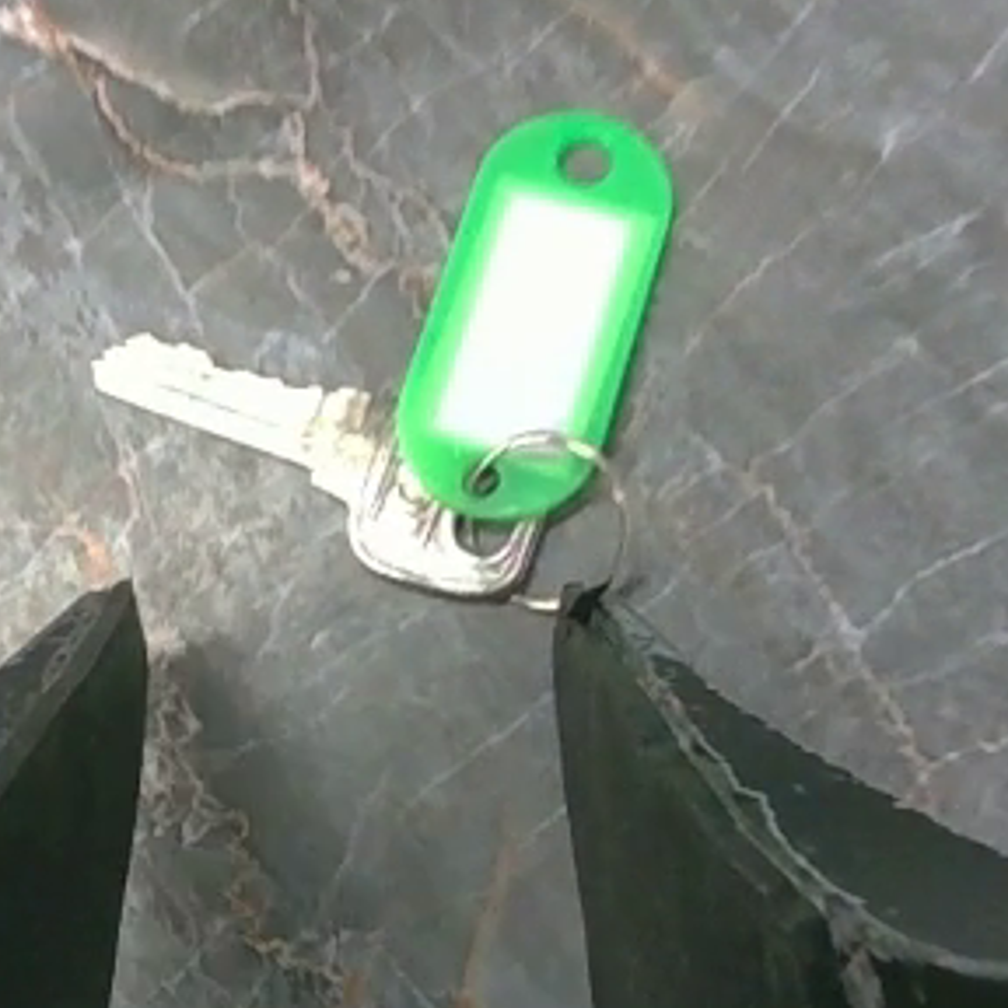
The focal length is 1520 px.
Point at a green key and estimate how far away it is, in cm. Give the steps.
Location: (530, 330)
Edge pixels: (444, 285), (633, 348)
Apparent span = √((633 - 444)² + (348 - 285)²) = 199 px
True span ≈ 2.1 cm
Distance from the camera = focal length × true span / apparent span = 1520 × 2.1 / 199 = 16.0 cm
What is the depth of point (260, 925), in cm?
15.1
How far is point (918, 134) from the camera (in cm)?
16.8
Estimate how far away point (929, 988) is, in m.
0.05
